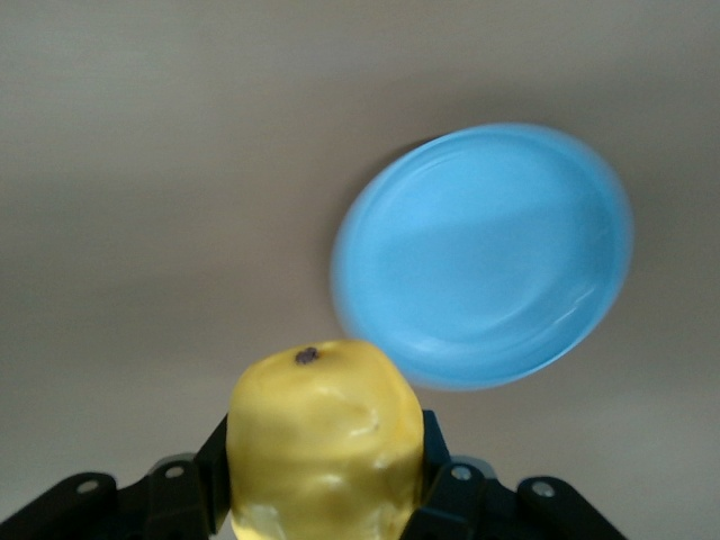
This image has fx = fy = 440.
(1) Please compare pixel 65,520 and pixel 605,165 and say which is nearer to the camera.
Solution: Pixel 65,520.
(2) Of pixel 290,34 and pixel 362,314, which lies nearer to the camera?
Solution: Pixel 290,34.
(3) What's the spatial distance between pixel 65,520 and pixel 605,165? No need to be exact. Spell it out.
Solution: Thirty-four centimetres.
(4) Tell me the distance from the viewpoint to pixel 602,152. No need to be exact. Spell it out.
Solution: Thirty centimetres.
